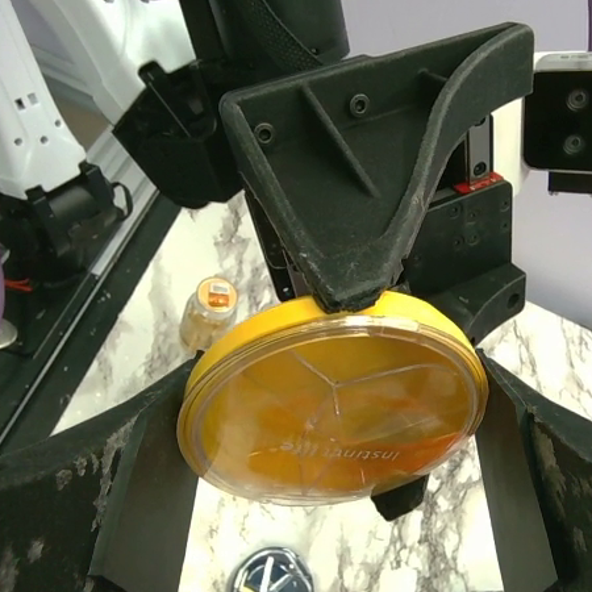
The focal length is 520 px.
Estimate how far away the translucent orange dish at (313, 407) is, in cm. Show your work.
Real span ≈ 6.9 cm
Edges: (182, 408), (486, 389)
Span in the image = sqrt((486 - 182)^2 + (408 - 389)^2) = 305 px
Depth = focal length * real span / span in the image = 520 * 6.9 / 305 = 11.8 cm
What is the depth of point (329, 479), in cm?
13.5
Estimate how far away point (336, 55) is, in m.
0.212
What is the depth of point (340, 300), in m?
0.100
